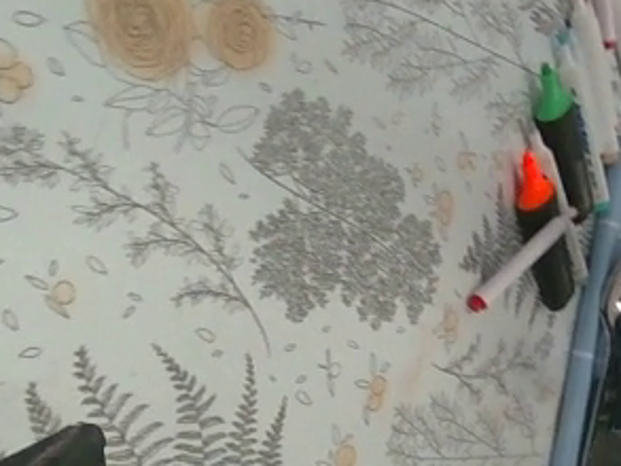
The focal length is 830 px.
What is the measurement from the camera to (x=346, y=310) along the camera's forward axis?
357 mm

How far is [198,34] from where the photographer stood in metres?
0.299

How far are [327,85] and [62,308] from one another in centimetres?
14.3

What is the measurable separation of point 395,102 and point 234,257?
0.112 metres

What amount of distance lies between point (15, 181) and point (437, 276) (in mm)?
214

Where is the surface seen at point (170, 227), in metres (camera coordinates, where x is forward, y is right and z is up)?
(0.292, -0.048, 0.001)

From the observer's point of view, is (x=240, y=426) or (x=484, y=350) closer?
(x=240, y=426)

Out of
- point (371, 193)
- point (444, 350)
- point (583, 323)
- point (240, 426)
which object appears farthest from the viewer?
point (583, 323)

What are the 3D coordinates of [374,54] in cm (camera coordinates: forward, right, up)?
(36.3, 2.7, 7.5)

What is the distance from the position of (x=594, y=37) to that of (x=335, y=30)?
20.6cm

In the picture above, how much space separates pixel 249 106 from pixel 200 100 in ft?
0.074

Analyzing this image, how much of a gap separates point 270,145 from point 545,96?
19.2 centimetres

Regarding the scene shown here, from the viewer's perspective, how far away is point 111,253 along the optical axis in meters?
0.277

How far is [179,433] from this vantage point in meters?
0.297

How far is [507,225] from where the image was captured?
444mm

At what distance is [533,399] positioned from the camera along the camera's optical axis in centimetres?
47.6

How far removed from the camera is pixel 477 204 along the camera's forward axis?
16.71 inches

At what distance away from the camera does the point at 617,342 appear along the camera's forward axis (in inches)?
20.87

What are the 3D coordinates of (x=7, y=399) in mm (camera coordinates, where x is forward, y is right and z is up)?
(252, -92, -51)

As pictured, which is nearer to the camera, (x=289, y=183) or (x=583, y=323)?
(x=289, y=183)

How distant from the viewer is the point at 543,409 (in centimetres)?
48.5

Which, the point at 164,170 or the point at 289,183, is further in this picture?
the point at 289,183

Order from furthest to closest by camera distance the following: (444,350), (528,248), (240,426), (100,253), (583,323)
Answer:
(583,323) > (528,248) > (444,350) > (240,426) > (100,253)
